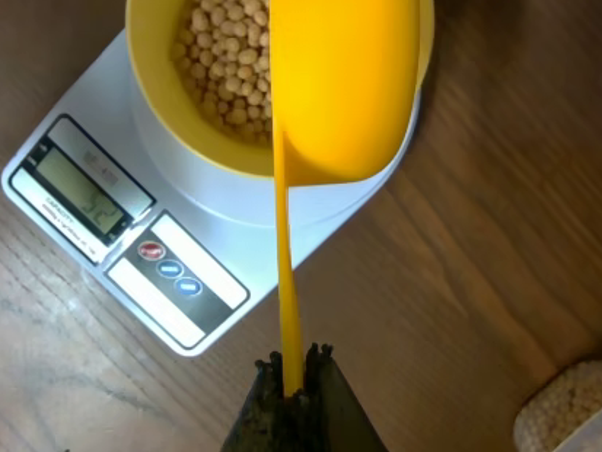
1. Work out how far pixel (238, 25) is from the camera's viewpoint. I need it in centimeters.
Depth: 20.7 cm.
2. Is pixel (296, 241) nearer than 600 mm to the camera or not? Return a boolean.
True
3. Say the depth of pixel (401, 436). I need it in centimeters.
30.8 cm.
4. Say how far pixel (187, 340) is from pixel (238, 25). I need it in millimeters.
It comes to 174 mm.
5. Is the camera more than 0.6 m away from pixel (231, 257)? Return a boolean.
False
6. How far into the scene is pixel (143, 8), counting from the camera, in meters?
Around 0.185 m.
